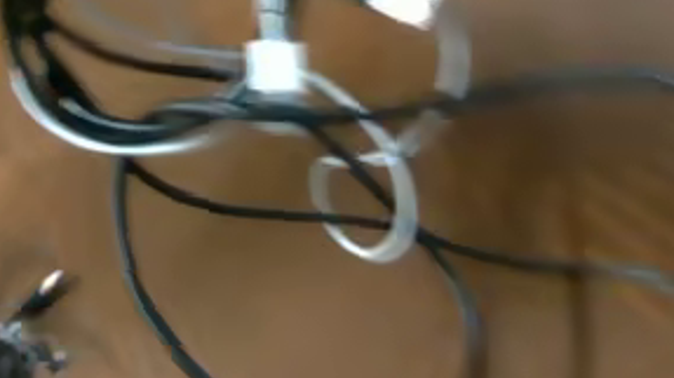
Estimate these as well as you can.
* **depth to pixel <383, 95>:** 0.46 m
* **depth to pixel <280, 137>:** 0.48 m
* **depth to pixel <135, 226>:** 0.48 m
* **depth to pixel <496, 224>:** 0.35 m
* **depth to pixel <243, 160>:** 0.48 m
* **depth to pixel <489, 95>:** 0.41 m
